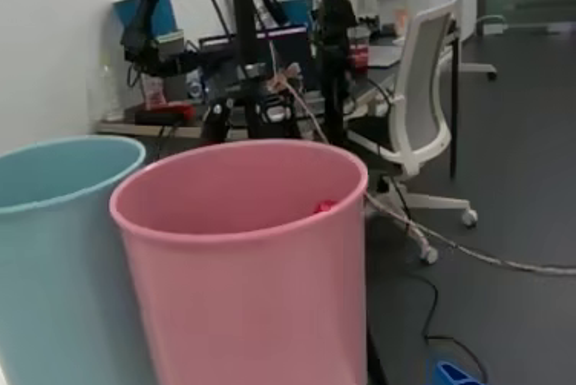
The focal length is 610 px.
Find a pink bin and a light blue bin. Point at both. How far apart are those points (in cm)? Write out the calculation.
Pink bin: pixel (256, 335), depth ≈ 33.8 cm
Light blue bin: pixel (55, 289), depth ≈ 42.7 cm
Offset across the image ≈ 13.5 cm
Depth offset = 42.7 - 33.8 = 8.9 cm
Distance = √(offset across the image² + depth offset²) = √(13.5² + 8.9²) = 16.2 cm
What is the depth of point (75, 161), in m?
0.547
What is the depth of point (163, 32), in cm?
203.8
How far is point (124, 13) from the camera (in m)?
1.978
